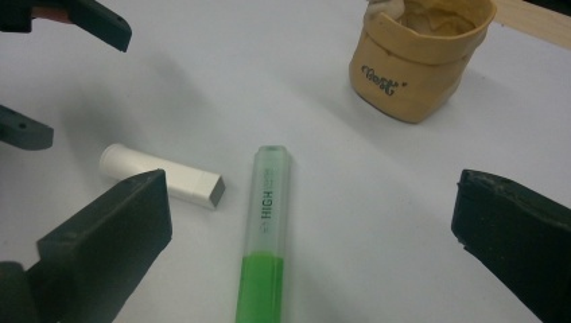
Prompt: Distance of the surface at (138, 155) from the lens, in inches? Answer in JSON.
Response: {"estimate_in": 8.2}

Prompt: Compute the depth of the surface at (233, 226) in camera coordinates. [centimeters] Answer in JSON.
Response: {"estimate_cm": 19.5}

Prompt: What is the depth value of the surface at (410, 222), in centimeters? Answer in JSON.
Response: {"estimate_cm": 18.6}

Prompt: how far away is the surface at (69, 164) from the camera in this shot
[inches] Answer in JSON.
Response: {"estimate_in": 9.4}

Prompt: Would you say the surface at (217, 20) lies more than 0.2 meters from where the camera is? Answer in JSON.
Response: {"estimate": true}

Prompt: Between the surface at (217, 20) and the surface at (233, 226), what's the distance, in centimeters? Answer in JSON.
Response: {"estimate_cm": 26.4}

